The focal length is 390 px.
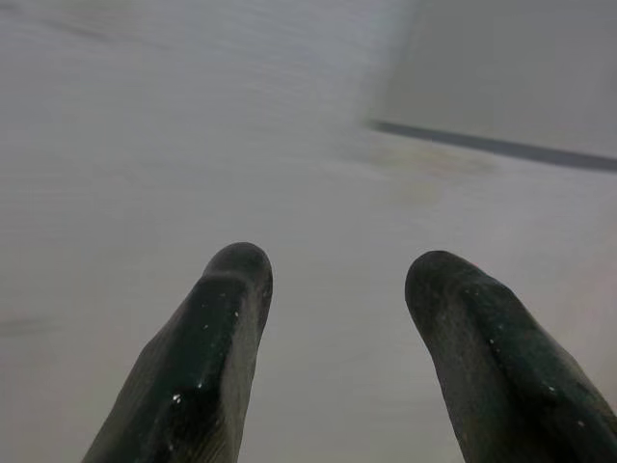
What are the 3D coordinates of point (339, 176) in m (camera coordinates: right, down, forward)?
(0.019, -0.038, 0.275)

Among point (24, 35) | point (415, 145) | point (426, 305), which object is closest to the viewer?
point (426, 305)

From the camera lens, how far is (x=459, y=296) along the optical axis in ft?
0.250

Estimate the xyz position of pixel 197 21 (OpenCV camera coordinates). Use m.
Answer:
(-0.063, -0.114, 0.212)

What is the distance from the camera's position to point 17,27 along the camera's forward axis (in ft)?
0.654

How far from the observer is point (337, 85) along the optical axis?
0.796 ft

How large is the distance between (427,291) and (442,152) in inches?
8.15

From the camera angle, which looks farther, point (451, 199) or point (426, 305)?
point (451, 199)

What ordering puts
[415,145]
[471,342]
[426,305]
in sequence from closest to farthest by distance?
[471,342]
[426,305]
[415,145]

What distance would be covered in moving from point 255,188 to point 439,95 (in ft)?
0.447

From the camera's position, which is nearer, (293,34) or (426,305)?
(426,305)

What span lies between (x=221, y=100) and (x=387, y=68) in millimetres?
104

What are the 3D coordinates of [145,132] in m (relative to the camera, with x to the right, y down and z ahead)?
(-0.102, -0.060, 0.238)

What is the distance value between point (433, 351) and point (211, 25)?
0.206 m

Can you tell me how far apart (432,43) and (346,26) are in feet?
0.179

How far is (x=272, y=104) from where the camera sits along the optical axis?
243mm

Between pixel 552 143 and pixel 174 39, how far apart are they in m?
0.266

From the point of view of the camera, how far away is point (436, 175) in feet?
0.936

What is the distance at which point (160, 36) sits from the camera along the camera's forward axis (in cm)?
21.3

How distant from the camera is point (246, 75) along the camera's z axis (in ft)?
0.759

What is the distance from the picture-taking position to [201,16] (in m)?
0.212

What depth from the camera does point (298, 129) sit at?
0.831ft

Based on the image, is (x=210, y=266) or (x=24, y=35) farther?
(x=24, y=35)
